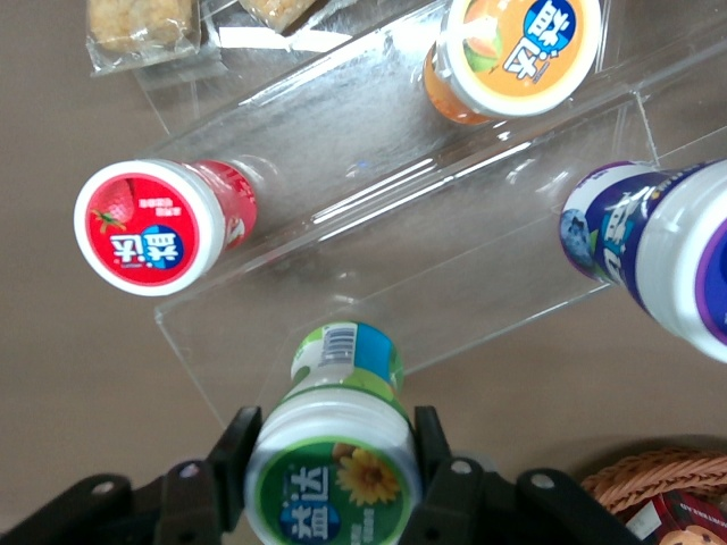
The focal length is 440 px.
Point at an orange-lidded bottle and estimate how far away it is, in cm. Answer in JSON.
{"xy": [517, 51], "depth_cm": 15.3}
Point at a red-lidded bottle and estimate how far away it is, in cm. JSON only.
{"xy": [153, 227], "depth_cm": 17.1}
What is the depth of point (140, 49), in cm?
26.2
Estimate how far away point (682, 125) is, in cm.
31.7
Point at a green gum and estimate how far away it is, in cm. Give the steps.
Pixel: (335, 460)
Endpoints: (261, 433), (411, 433)
Size in pixels = 411 − 261 = 150 px
Real size ≈ 4.4 cm
Distance = focal length × real size / size in pixels = 440 × 4.4 / 150 = 12.9 cm
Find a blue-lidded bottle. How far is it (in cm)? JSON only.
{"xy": [665, 256], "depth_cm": 11.5}
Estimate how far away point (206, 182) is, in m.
0.186
